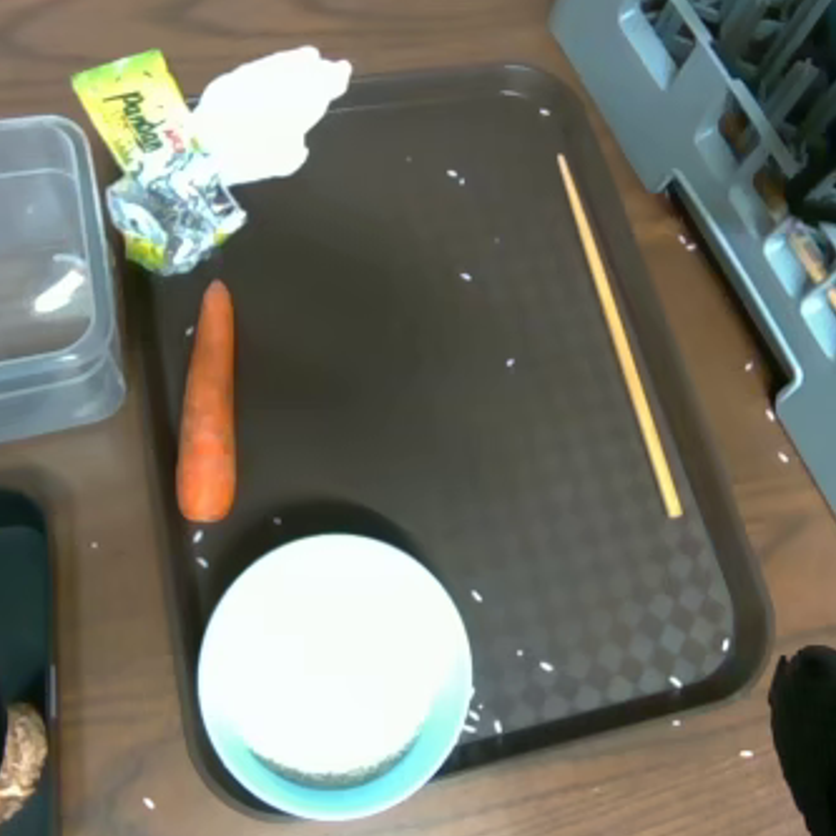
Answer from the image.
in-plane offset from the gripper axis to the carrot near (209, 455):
left by 9 cm / down by 13 cm
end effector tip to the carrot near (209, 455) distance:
32 cm
